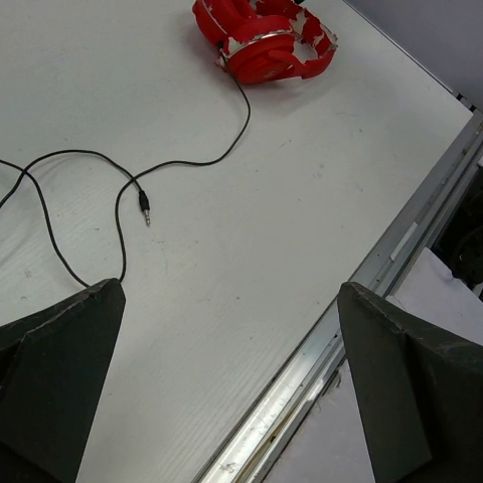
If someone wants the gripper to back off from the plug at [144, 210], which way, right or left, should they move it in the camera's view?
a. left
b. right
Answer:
b
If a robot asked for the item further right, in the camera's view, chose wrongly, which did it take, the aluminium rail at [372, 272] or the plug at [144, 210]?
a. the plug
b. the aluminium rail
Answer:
a
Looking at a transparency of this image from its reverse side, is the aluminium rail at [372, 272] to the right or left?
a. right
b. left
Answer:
b
